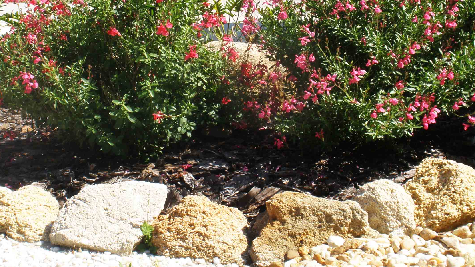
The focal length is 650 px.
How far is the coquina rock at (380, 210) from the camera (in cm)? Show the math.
Opposite edges: (352, 198), (412, 199)
Real size ≈ 29.2 cm
Size in pixels = √((412 - 352)² + (199 - 198)²) = 60 px
Depth = focal length · real size / size in pixels = 650 · 29.2 / 60 = 316.3 cm
